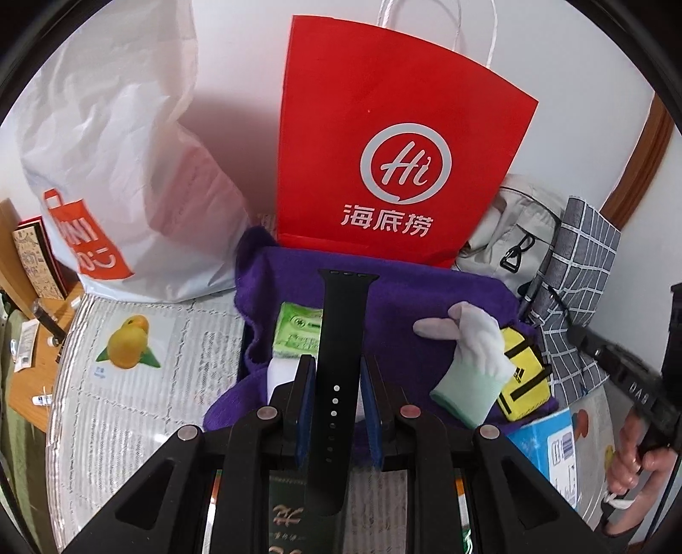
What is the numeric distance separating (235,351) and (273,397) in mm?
171

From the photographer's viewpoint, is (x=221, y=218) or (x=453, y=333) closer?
(x=221, y=218)

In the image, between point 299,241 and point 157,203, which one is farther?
point 299,241

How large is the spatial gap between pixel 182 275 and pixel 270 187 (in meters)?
0.18

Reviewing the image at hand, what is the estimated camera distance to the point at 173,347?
229 mm

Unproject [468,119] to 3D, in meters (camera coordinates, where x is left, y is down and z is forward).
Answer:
(-0.114, -0.153, 0.166)

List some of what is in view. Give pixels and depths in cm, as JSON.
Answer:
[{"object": "green tissue packet", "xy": [298, 332], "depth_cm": 23.1}, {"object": "red paper bag", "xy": [383, 149], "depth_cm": 19.5}, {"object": "white glove", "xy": [473, 353], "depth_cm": 25.3}, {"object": "long black watch strap", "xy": [345, 307], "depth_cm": 13.1}, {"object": "grey backpack", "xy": [511, 230], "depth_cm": 29.5}, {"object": "purple towel", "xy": [405, 294], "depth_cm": 31.4}]

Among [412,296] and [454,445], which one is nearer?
[454,445]

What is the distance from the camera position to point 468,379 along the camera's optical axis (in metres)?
0.25

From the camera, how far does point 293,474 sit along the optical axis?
0.14 metres

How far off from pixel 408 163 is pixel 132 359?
334 mm

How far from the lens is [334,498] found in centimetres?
10.3

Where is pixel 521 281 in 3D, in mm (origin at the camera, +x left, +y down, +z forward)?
(-279, -22, 324)

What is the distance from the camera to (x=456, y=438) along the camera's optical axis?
0.07m

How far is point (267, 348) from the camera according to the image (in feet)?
0.74

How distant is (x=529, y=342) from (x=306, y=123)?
33.9 centimetres

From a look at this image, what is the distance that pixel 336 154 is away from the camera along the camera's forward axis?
0.657 ft

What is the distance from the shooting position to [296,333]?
0.753 ft
